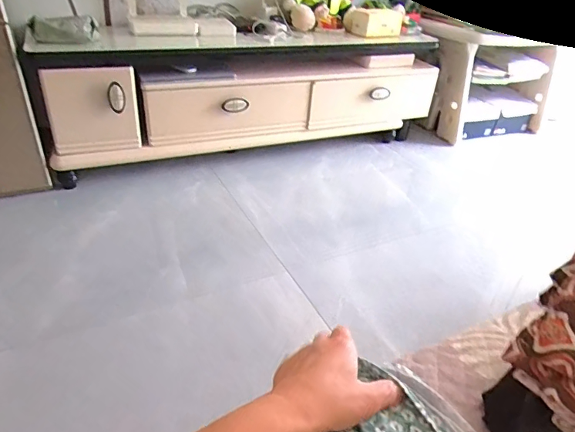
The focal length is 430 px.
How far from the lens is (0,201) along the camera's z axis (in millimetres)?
1335

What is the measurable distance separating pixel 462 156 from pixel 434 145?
138 millimetres

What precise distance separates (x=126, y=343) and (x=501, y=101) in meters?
2.046

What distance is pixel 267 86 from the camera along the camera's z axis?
5.061 ft

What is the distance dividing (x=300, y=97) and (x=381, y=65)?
1.290ft

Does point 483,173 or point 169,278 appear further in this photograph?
point 483,173

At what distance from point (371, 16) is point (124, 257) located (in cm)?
126.4

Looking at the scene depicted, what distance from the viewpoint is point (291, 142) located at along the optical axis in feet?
5.598

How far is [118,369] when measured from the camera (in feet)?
3.157

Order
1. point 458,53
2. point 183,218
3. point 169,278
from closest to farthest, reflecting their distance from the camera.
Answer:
point 169,278
point 183,218
point 458,53

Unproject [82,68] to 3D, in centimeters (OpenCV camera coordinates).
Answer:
(-57.9, -41.6, 120.9)

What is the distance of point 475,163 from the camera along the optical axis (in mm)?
1960

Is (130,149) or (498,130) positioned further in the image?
(498,130)

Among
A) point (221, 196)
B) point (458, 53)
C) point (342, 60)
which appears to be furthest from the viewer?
point (458, 53)

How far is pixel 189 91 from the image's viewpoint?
4.743 ft

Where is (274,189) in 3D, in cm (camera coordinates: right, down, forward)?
(-5.0, -9.9, 159.1)

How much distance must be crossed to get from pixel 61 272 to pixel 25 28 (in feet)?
2.513

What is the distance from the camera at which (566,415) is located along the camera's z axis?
1.014 feet

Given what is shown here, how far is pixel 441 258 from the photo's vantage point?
130.1cm

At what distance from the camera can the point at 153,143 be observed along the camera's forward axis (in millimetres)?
1462

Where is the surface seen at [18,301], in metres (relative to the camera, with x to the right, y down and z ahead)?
(-0.653, 0.206, 1.039)

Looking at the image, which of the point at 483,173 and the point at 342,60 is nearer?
the point at 342,60

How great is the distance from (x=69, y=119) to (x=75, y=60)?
0.556 ft
